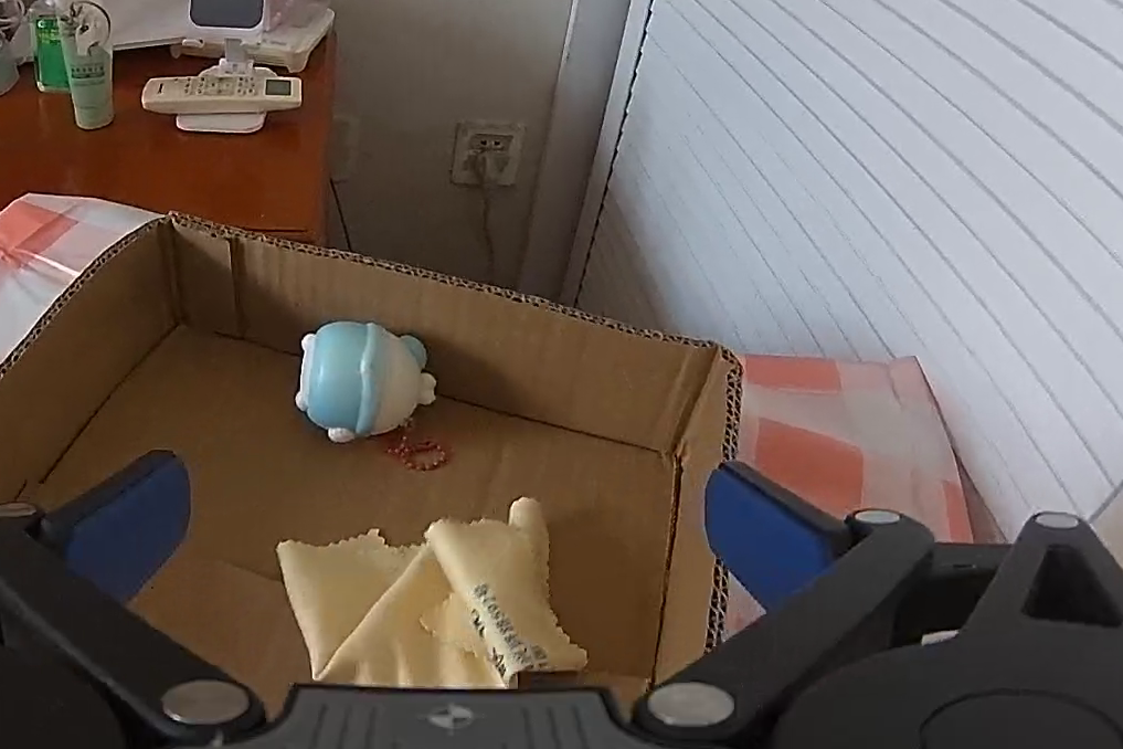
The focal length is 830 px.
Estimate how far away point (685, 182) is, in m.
0.77
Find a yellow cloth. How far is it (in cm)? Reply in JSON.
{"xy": [435, 604], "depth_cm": 26.1}
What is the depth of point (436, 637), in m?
0.25
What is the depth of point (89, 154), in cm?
61.0
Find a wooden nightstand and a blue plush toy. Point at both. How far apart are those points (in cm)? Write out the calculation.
Wooden nightstand: at (60, 169), depth: about 59.1 cm
Blue plush toy: at (361, 382), depth: about 30.9 cm
Difference across the image: about 29.8 cm
Depth difference = 59.1 - 30.9 = 28.2 cm
Distance = sqrt(difference across the image^2 + depth difference^2) = sqrt(29.8^2 + 28.2^2) = 41.0 cm
